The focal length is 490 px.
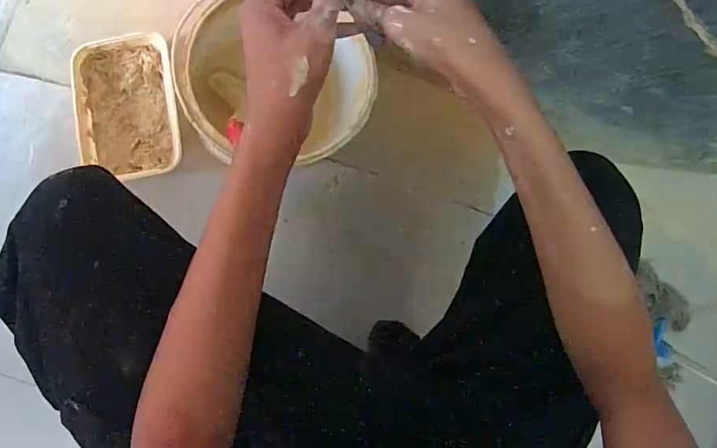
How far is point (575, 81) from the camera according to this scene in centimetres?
49.9

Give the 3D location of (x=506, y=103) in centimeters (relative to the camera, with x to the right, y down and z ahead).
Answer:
(9.1, -7.3, 28.4)

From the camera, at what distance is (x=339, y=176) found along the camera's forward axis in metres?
0.68

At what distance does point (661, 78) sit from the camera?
42.2 cm

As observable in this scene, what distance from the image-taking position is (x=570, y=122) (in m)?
0.58

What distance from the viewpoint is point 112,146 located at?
0.53m

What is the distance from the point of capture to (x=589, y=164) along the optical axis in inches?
15.62

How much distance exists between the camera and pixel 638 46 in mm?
390

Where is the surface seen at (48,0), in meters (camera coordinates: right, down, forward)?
(-0.396, -0.305, 0.503)

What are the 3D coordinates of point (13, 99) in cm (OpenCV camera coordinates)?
(-43.3, -16.8, 49.8)

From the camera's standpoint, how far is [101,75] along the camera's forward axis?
0.51 m

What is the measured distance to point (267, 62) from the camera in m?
0.29
